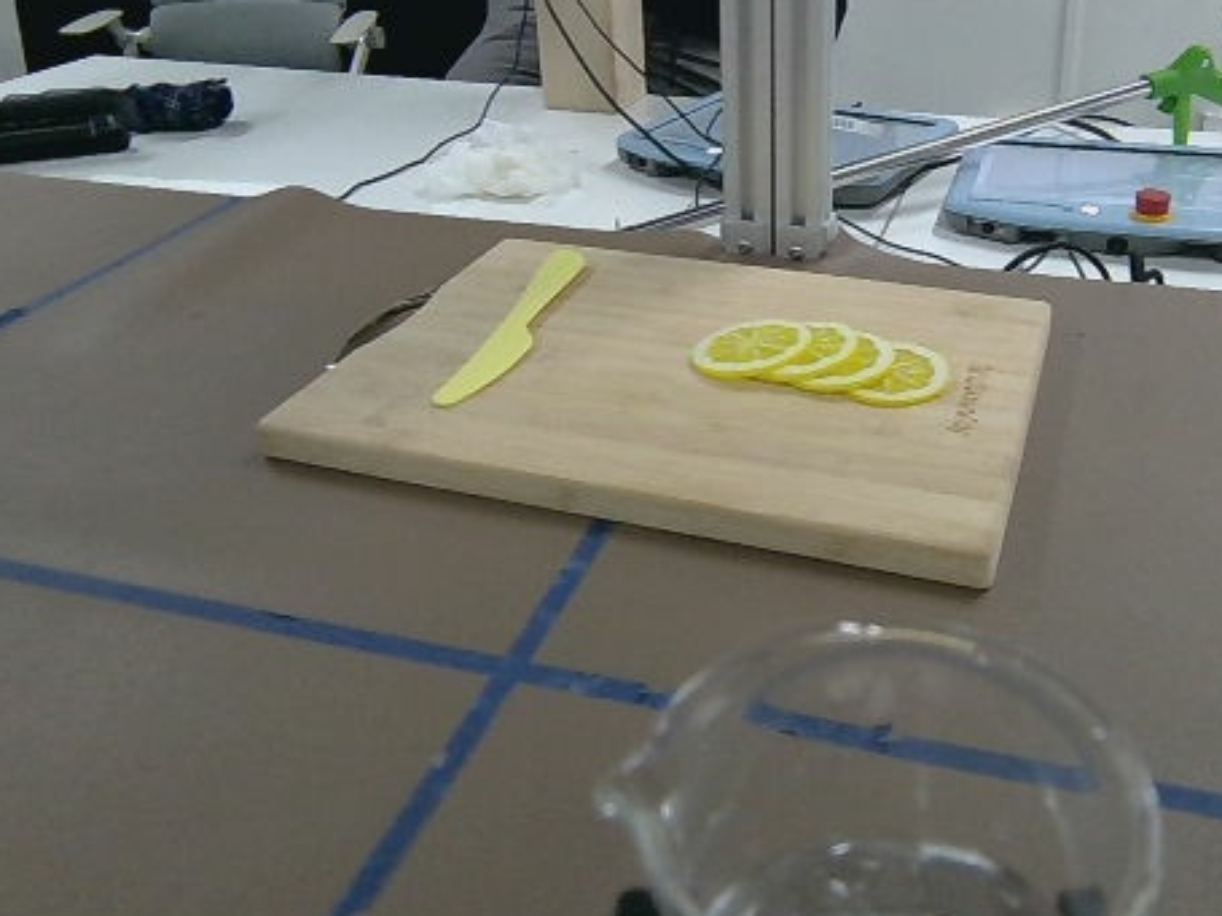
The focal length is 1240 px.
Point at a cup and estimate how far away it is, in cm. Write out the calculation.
Pixel: (850, 774)
Opposite edges: (611, 776), (1148, 776)
Size in the image = 1148 - 611 = 537 px
Physical size ~ 16.7 cm
Distance from the camera = focal length * physical size / size in the image = 1240 * 16.7 / 537 = 38.6 cm
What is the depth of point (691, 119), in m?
1.308
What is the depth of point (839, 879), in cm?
35.4
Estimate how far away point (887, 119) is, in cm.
129.3
